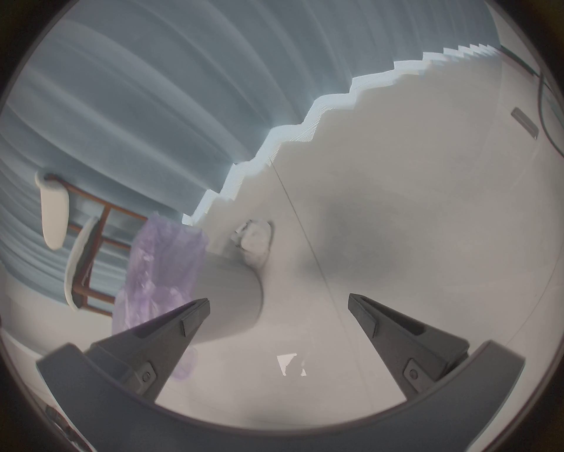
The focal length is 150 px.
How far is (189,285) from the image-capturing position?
15.1cm

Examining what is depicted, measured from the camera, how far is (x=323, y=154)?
374 millimetres

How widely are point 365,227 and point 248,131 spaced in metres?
0.442

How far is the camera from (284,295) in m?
0.297

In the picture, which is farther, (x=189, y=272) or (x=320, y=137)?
(x=320, y=137)

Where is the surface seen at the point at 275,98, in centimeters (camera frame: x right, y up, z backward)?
(-1.6, 37.0, -35.9)

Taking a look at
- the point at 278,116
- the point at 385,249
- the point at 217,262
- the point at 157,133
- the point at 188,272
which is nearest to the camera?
the point at 188,272

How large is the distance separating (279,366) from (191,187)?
685 mm

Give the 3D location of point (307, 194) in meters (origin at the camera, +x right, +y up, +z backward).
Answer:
(0.063, 0.078, -0.357)

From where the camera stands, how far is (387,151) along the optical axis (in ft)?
0.902

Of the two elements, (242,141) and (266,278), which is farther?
(242,141)

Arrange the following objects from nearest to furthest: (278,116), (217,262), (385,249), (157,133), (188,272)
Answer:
(188,272), (385,249), (217,262), (157,133), (278,116)

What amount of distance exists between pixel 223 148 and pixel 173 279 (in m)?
0.476

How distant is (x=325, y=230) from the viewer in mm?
300

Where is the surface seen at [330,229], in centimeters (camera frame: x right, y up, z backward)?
(9.7, -0.5, -29.5)

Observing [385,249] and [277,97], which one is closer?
[385,249]

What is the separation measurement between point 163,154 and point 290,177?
1.273 feet

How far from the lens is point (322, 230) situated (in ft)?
0.999

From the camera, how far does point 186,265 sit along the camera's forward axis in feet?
0.544

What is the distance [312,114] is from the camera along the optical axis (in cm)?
46.5

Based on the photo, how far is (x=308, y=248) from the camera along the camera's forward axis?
0.307 metres

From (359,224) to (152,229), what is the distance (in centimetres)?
33.7

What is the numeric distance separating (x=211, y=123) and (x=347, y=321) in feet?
1.825
